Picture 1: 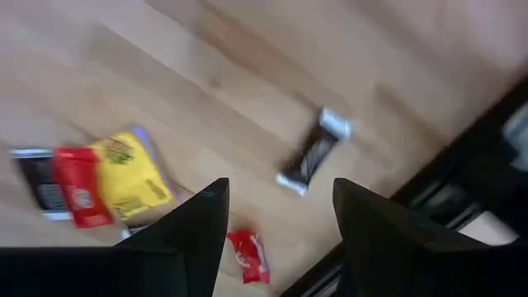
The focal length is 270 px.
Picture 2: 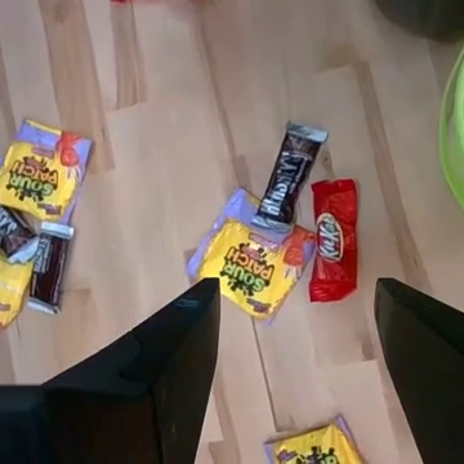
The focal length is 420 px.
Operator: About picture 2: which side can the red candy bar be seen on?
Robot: Right.
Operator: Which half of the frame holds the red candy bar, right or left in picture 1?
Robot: Left.
